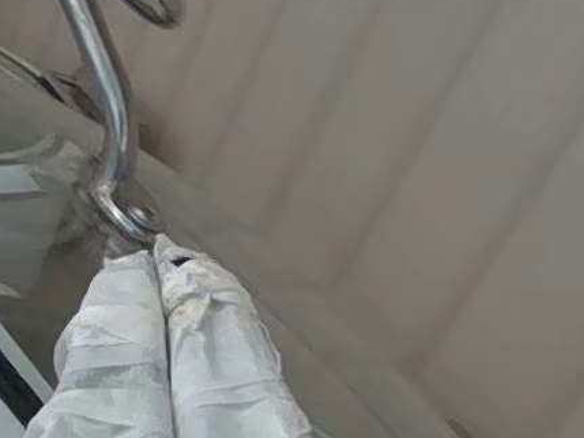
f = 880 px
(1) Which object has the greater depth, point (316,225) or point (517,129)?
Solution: point (316,225)
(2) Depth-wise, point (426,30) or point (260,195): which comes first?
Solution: point (426,30)
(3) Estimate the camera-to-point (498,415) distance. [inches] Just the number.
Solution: 17.7
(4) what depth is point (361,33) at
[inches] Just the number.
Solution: 21.4
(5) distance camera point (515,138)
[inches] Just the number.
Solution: 18.3
